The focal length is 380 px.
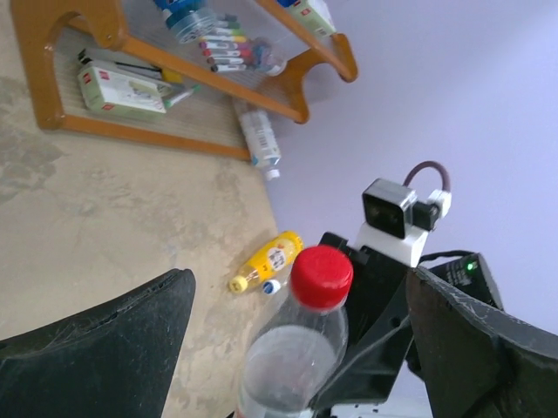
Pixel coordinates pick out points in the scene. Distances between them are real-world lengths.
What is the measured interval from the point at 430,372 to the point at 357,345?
0.487ft

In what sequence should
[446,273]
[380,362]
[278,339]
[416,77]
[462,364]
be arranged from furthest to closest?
[416,77], [446,273], [380,362], [278,339], [462,364]

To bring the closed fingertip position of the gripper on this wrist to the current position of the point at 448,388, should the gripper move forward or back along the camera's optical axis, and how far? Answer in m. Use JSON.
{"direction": "back", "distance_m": 0.051}

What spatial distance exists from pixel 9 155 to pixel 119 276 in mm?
193

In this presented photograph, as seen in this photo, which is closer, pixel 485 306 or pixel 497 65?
pixel 485 306

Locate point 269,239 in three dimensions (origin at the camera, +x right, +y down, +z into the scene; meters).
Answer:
(-0.019, 0.069, 0.875)

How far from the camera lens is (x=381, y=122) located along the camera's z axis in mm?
821

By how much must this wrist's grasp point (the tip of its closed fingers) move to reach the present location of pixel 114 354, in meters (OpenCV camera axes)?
(-0.047, 0.010, -0.054)

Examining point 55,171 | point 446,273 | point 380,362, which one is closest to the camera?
point 380,362

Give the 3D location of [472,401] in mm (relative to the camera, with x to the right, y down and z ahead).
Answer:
(45, 45, 82)

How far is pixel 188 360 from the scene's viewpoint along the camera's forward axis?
1.908 feet

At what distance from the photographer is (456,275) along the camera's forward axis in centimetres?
32.4

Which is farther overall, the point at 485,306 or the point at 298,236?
the point at 298,236

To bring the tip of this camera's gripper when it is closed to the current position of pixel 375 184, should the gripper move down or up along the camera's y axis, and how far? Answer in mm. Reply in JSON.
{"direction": "up", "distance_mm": 47}

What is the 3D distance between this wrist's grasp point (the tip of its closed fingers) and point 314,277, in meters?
0.039

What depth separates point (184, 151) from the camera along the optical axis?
72.5 cm

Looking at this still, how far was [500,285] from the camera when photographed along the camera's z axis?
0.713m

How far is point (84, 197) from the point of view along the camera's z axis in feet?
1.726

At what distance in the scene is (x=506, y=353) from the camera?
0.223ft

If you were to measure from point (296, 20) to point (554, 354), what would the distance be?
1.987 ft

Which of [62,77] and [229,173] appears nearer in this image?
[62,77]

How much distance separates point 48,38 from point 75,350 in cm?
53.5

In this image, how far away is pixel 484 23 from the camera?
706mm

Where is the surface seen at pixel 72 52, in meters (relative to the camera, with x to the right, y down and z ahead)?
(-0.287, -0.219, 0.556)

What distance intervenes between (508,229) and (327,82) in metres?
0.513

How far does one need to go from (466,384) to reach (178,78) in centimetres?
72.5

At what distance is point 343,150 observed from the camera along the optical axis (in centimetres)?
86.8
